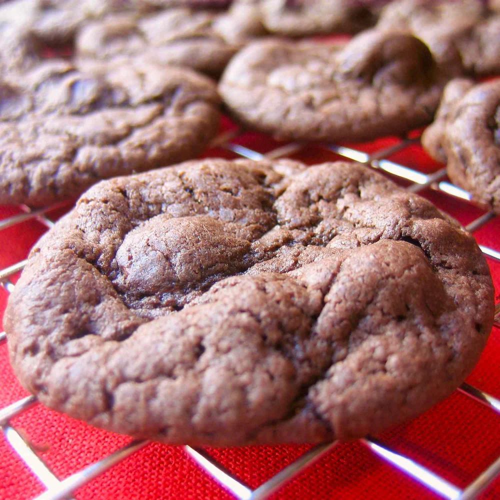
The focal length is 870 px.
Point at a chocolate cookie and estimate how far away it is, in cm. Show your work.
Pixel: (249, 303)
Edge pixels: (7, 313), (490, 296)
Size in pixels = √((490 - 7)² + (313 - 296)²) = 483 px
True size ≈ 6.8 cm
Distance = focal length · true size / size in pixels = 870 · 6.8 / 483 = 12.2 cm
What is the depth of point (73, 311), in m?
0.12
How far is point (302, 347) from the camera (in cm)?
11.7
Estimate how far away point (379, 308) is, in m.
0.12
